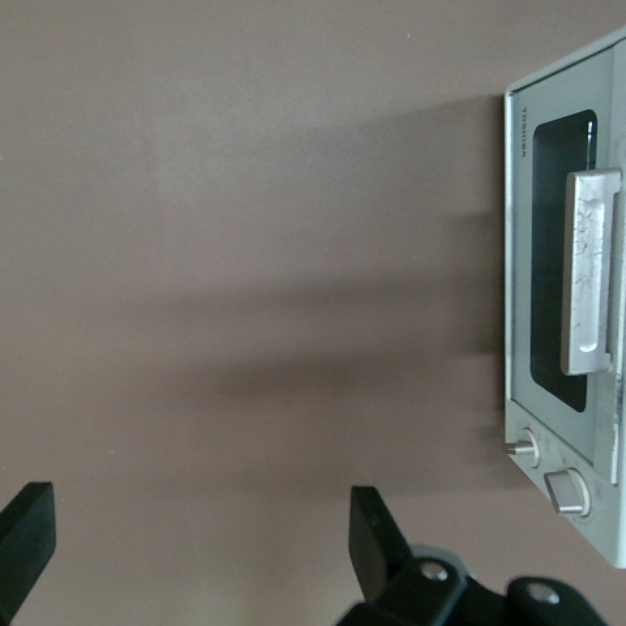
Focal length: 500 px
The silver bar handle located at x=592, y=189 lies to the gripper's right.
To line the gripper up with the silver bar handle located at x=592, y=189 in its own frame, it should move 9 inches right and 4 inches up.
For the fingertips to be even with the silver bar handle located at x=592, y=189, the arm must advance 7 inches.
